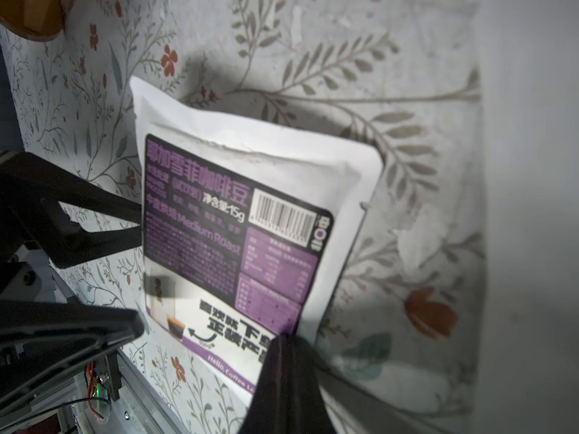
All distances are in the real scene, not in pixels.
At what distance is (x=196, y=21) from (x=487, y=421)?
157 mm

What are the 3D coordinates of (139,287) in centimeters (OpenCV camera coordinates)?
(-12.2, 5.3, 19.9)

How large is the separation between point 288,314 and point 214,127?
0.221 ft

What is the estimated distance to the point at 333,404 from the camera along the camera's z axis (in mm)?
90

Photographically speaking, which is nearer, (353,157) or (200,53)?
(353,157)

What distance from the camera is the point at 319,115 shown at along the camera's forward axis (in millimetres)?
74

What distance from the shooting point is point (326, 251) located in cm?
7.6

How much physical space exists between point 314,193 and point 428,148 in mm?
31

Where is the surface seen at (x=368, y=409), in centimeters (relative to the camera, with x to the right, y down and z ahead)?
(2.6, 5.9, 8.1)

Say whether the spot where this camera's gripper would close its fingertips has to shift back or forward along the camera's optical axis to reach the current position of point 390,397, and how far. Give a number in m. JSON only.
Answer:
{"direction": "back", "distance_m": 0.020}

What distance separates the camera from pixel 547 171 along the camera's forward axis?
1.84 inches

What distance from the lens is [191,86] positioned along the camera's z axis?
0.11 meters

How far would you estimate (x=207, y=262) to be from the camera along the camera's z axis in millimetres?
100

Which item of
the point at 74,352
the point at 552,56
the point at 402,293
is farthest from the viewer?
the point at 74,352

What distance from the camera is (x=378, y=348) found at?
2.97 inches

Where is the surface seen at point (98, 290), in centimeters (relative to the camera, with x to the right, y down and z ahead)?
(-22.2, 8.0, 28.5)

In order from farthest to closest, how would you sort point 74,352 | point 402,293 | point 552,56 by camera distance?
point 74,352 → point 402,293 → point 552,56

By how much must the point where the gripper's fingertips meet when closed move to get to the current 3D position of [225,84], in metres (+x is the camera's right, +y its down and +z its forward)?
(-0.026, -0.099, 0.001)

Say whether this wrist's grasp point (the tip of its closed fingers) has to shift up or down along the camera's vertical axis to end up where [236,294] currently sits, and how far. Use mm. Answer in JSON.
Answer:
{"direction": "up", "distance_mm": 20}

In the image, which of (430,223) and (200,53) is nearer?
(430,223)

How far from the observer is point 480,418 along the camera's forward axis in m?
0.06

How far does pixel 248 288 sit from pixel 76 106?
0.25m

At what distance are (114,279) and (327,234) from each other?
0.25 metres

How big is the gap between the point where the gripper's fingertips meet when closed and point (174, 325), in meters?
0.07

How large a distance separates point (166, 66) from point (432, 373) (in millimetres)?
158

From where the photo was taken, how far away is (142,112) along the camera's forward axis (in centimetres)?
10.9

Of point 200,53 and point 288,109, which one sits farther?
point 200,53
